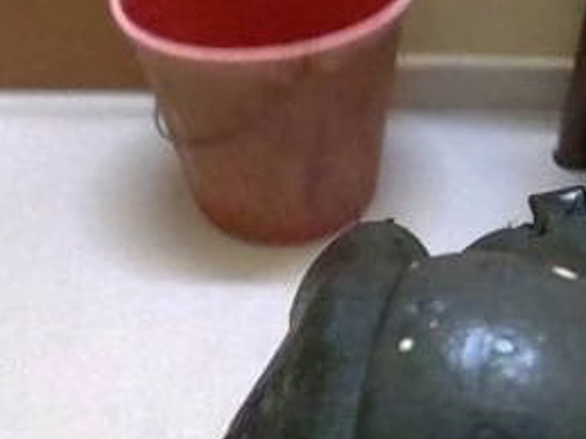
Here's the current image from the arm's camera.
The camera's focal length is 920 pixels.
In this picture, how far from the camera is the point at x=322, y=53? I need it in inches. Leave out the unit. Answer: 33.1
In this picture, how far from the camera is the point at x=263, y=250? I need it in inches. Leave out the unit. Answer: 40.4
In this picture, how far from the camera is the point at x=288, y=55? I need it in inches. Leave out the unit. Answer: 32.8
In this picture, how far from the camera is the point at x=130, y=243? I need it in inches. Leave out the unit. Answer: 41.2
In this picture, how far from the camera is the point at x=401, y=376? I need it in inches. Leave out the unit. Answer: 2.4
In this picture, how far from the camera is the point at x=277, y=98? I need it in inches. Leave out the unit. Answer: 34.1
